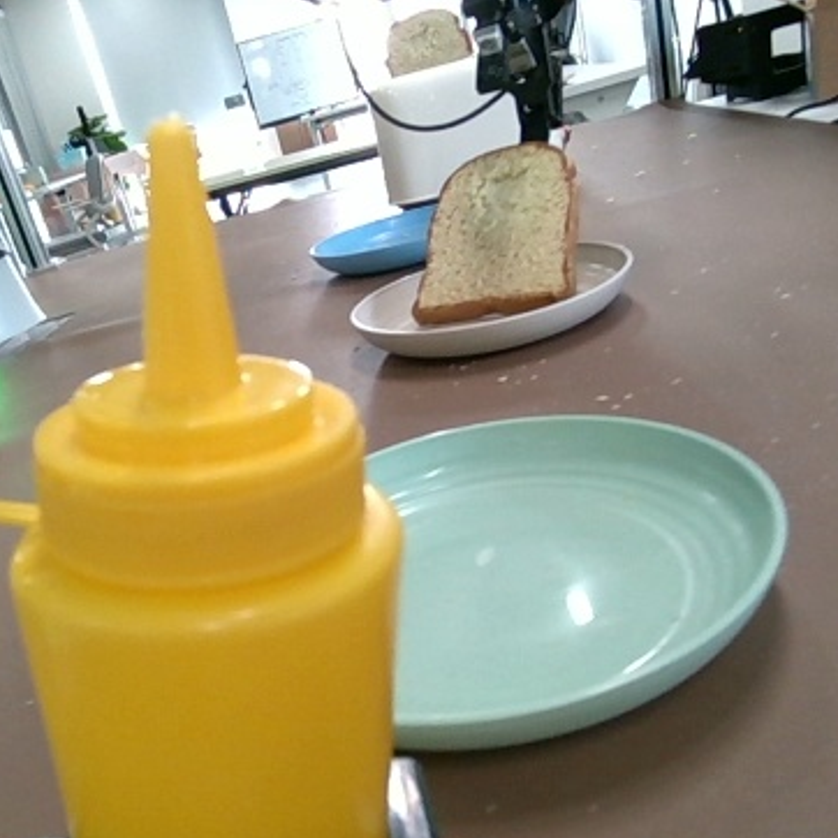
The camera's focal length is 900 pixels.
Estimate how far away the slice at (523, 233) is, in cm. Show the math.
Physical size ~ 10.9 cm
Endpoints: (431, 233), (577, 233)
Size in the image = 577 - 431 = 146 px
Distance = focal length * physical size / size in the image = 900 * 10.9 / 146 = 67.2 cm
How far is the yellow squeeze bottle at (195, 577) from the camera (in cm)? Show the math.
Physical size ~ 4.0 cm
Endpoints: (12, 577), (397, 577)
Size in the image = 397 - 12 = 385 px
Distance = focal length * physical size / size in the image = 900 * 4.0 / 385 = 9.4 cm
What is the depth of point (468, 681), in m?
0.278
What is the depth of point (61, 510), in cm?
8.7
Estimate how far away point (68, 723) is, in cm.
9.5
